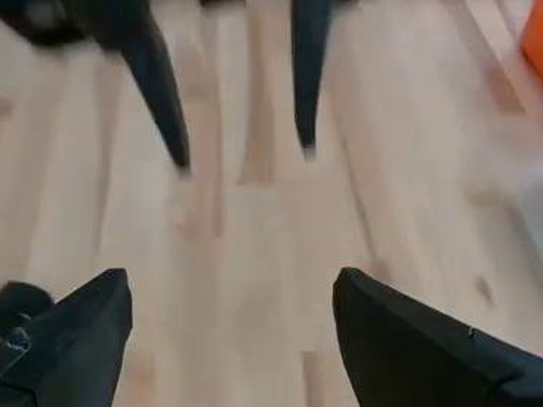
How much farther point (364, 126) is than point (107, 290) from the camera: 33 cm.
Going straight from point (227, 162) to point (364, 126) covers 12 cm.
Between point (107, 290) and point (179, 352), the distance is 21 cm.
